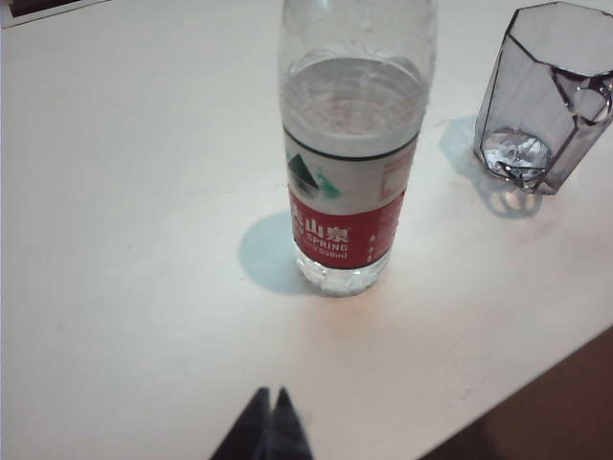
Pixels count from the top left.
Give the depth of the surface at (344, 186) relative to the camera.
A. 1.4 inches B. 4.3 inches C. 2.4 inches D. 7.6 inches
D
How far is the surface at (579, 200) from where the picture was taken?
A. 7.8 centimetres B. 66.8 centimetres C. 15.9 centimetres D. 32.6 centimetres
D
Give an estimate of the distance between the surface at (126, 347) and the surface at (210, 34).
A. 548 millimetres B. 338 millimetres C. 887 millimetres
B
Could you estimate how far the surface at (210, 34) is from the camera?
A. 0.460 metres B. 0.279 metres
A
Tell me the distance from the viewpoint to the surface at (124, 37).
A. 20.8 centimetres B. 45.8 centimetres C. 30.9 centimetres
B
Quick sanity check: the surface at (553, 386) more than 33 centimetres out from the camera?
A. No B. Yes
A
